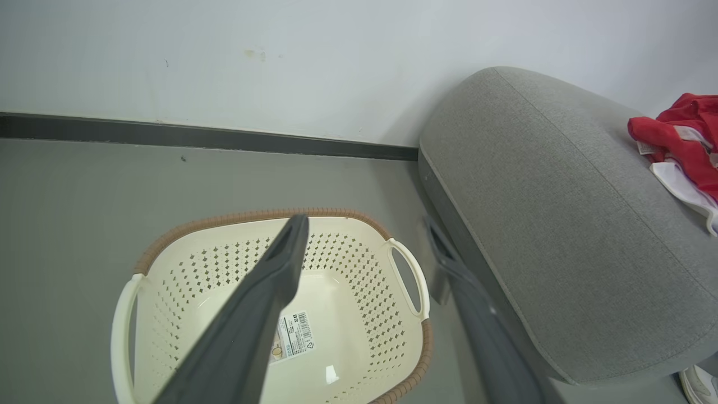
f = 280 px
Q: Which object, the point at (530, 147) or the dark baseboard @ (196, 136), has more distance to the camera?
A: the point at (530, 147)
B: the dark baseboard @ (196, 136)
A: B
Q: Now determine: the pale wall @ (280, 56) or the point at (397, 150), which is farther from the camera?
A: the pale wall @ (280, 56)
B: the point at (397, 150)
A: B
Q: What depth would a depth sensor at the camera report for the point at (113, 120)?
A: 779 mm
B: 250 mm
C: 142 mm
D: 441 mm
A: D
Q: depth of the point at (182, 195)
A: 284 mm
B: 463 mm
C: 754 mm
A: B
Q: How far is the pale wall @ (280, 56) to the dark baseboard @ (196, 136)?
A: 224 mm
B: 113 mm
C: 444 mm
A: A
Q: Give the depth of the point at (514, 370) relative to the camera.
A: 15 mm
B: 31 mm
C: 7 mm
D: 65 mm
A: D
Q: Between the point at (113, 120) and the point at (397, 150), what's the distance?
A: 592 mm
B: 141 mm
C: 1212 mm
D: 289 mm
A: A
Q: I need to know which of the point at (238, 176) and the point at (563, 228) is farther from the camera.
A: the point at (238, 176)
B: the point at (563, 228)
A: A
